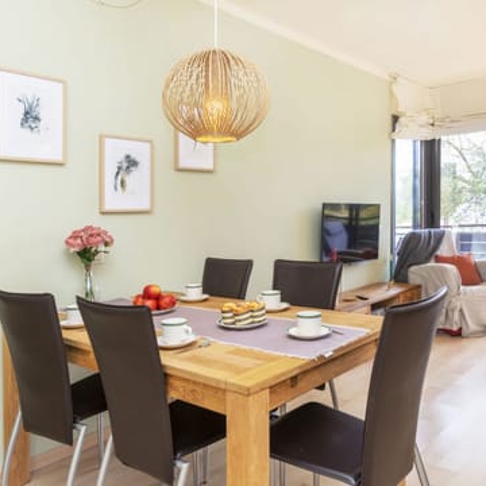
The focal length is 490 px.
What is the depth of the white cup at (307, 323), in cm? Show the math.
Endpoints: (309, 310), (309, 336)
Physical span ~ 9.5 cm
Apparent span = 336 - 310 = 26 px
Distance = focal length * physical span / apparent span = 490 * 9.5 / 26 = 179.0 cm
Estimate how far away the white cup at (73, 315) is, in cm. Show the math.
Endpoints: (74, 304), (74, 324)
Physical span ~ 8.4 cm
Apparent span = 324 - 304 = 20 px
Distance = focal length * physical span / apparent span = 490 * 8.4 / 20 = 205.8 cm
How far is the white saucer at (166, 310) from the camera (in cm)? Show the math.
Endpoints: (152, 314), (177, 306)
Physical span ~ 12.1 cm
Apparent span = sqrt((177 - 152)**2 + (314 - 306)**2) = 26 px
Distance = focal length * physical span / apparent span = 490 * 12.1 / 26 = 228.0 cm
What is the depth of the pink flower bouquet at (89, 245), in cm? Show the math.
Endpoints: (107, 230), (79, 259)
Physical span ~ 19.6 cm
Apparent span = sqrt((107 - 79)**2 + (259 - 230)**2) = 40 px
Distance = focal length * physical span / apparent span = 490 * 19.6 / 40 = 240.1 cm
